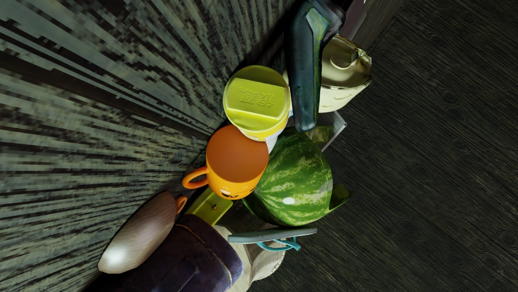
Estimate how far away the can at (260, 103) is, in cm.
41.1
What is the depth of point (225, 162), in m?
0.457
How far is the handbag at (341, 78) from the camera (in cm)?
50.6
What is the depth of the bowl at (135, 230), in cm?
44.3
